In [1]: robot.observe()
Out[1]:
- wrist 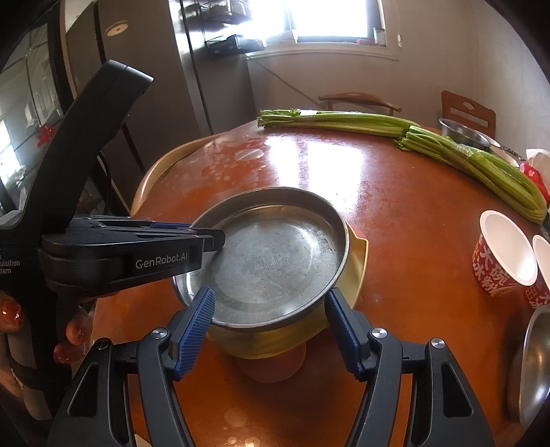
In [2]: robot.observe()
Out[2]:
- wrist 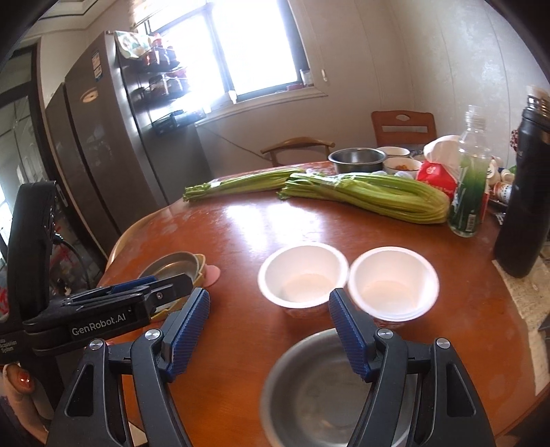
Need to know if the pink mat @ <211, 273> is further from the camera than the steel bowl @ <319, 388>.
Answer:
Yes.
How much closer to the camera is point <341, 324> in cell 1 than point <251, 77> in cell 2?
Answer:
109.4 cm.
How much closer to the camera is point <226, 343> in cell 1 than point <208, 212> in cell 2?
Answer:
46.1 cm.
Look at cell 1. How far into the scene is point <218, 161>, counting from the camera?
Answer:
40.6 cm.
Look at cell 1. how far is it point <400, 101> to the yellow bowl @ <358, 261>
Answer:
135.8 cm.
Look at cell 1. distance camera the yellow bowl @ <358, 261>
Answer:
14.8 cm.
